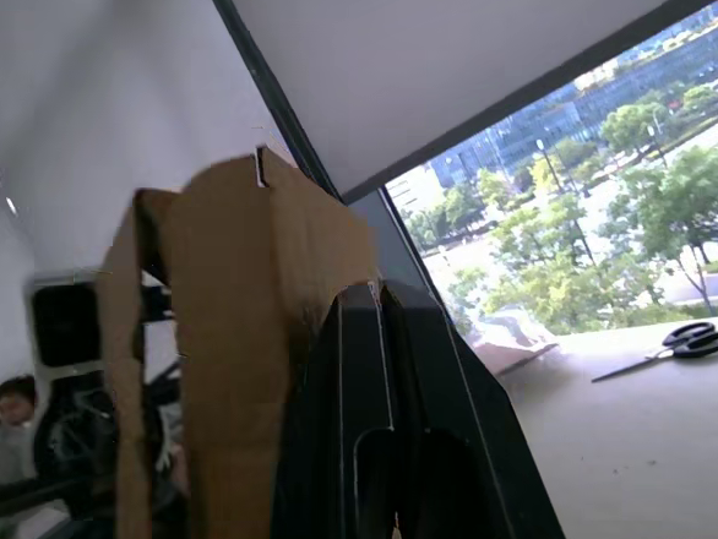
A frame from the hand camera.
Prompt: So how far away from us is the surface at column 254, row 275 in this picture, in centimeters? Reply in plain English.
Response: Measured from the camera, the surface at column 254, row 275 is 9.3 centimeters away.

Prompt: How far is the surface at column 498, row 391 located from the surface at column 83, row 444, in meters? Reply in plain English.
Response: In the real scene, the surface at column 498, row 391 and the surface at column 83, row 444 are separated by 0.209 meters, point to point.

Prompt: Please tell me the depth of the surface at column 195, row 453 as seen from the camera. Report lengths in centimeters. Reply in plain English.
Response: The distance between the lens and the surface at column 195, row 453 is 9.6 centimeters.

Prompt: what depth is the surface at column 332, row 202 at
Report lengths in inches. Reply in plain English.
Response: The camera is separated from the surface at column 332, row 202 by 5.3 inches.

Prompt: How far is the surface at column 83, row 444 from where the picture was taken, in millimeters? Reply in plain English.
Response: The camera sees the surface at column 83, row 444 at a depth of 210 millimeters.

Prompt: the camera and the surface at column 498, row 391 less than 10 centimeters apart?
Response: Yes.

